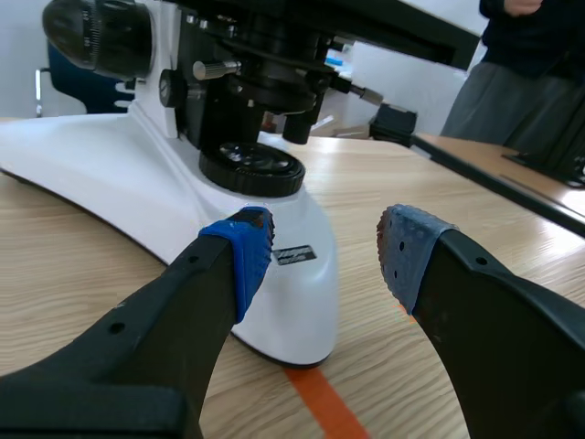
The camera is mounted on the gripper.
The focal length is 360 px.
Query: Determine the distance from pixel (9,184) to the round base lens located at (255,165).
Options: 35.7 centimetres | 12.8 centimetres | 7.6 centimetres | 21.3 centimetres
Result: 21.3 centimetres
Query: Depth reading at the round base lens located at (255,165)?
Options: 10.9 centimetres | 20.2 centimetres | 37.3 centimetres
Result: 20.2 centimetres
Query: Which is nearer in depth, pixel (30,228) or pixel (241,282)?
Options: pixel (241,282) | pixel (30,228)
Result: pixel (241,282)
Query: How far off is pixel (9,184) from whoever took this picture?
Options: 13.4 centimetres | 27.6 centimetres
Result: 27.6 centimetres
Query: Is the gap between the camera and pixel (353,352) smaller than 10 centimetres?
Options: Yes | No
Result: No
